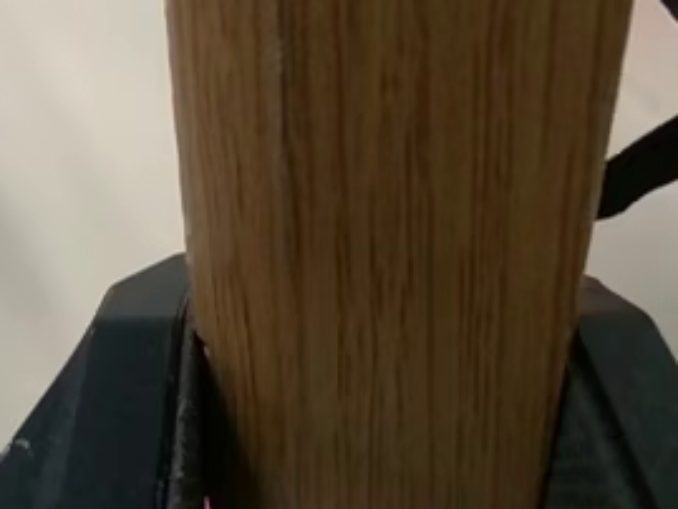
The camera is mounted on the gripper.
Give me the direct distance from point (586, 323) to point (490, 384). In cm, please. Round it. I get 1 centimeter.
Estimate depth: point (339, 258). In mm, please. Approximately 65 millimeters.
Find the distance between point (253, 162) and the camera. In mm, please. That's 64 millimeters.
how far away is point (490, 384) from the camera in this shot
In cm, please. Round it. The depth is 7 centimeters.
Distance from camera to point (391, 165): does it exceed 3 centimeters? yes
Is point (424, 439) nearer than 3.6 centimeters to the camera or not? no
